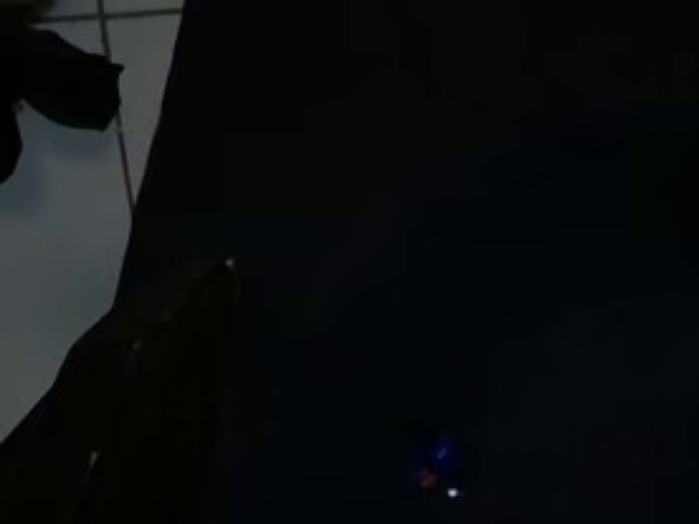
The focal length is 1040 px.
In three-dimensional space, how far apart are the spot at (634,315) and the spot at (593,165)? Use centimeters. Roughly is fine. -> That's roughly 10 centimeters.
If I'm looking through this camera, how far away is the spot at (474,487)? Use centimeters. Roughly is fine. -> The camera is 66 centimeters from the spot at (474,487).
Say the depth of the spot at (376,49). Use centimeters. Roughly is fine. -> The depth is 60 centimeters.
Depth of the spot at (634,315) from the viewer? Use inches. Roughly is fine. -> 24 inches from the camera.
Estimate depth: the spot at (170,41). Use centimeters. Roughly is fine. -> Looks like 61 centimeters.
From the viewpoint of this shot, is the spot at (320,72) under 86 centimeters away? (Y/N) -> Y
